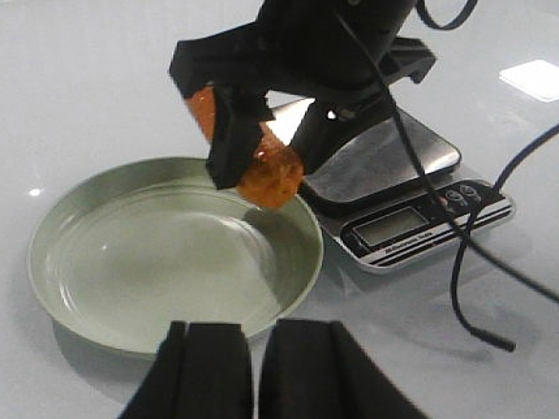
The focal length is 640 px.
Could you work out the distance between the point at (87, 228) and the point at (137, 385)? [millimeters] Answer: 138 millimeters
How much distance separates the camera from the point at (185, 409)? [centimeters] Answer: 8.6 centimeters
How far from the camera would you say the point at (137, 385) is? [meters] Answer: 0.373 meters
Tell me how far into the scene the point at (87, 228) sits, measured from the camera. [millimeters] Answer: 462 millimeters
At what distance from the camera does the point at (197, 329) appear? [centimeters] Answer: 10.7 centimeters
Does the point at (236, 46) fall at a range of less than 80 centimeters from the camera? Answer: yes
